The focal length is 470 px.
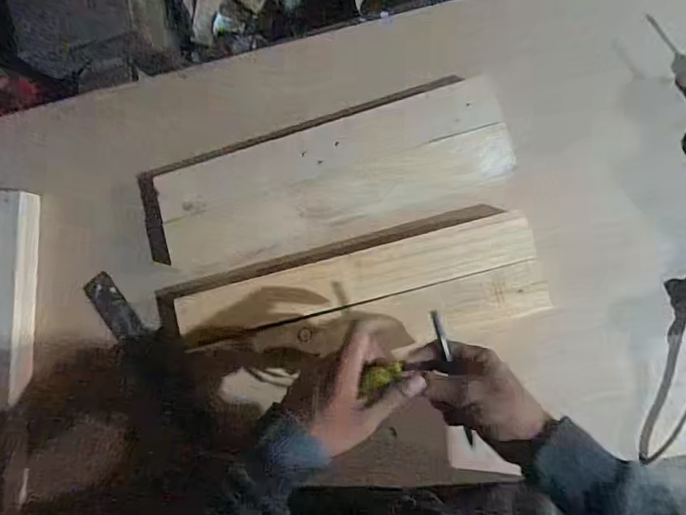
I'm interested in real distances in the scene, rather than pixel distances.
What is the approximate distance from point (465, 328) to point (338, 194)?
22.0 cm

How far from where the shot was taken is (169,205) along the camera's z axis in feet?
1.935

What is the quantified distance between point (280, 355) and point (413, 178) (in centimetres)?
26.9

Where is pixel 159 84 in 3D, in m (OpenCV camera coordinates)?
(-0.248, -0.233, 0.638)

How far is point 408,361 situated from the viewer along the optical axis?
44.9cm

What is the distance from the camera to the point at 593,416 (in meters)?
0.540

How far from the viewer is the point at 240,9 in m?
1.450

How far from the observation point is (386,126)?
22.53 inches

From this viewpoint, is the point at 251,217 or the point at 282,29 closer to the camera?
the point at 251,217

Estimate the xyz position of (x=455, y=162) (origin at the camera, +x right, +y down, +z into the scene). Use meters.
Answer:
(0.136, -0.114, 0.570)

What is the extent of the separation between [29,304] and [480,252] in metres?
0.585

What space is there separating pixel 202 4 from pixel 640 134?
132.2cm

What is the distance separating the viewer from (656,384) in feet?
1.764

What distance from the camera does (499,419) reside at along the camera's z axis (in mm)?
395

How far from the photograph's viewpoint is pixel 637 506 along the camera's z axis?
0.337m

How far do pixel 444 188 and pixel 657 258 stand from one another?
10.36 inches

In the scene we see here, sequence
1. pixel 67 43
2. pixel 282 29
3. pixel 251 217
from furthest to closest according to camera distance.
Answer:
pixel 282 29 → pixel 67 43 → pixel 251 217

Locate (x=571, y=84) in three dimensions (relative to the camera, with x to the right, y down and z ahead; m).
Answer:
(0.262, -0.198, 0.543)

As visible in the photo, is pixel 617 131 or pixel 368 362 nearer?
pixel 368 362

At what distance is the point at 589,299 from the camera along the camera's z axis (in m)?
0.567

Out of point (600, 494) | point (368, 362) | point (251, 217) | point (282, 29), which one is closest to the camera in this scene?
point (600, 494)

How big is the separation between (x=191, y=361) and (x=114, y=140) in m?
0.312

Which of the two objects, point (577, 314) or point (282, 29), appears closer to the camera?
point (577, 314)
